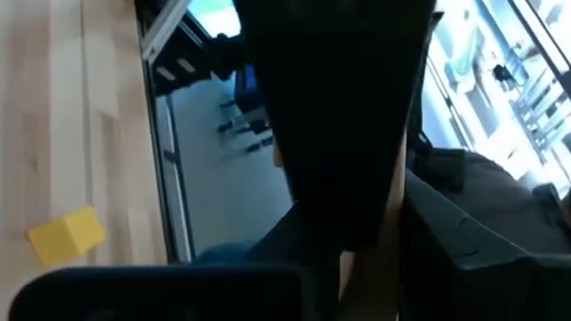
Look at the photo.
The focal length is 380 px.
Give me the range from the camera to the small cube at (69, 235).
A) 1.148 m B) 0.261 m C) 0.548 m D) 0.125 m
B
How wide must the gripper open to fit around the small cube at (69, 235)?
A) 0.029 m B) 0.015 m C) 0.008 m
A
